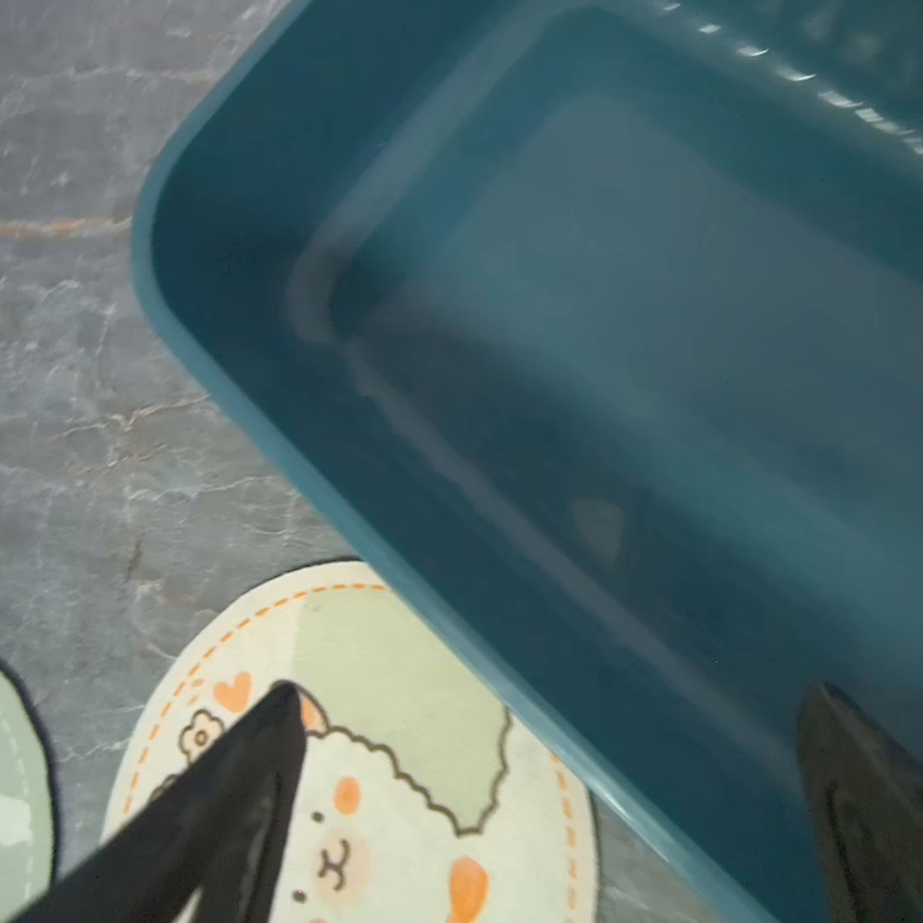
[INFO] hand-frame displacement to the cartoon-cat coaster at column 443, row 824: 3.5 cm left, 12.0 cm down, 5.2 cm forward
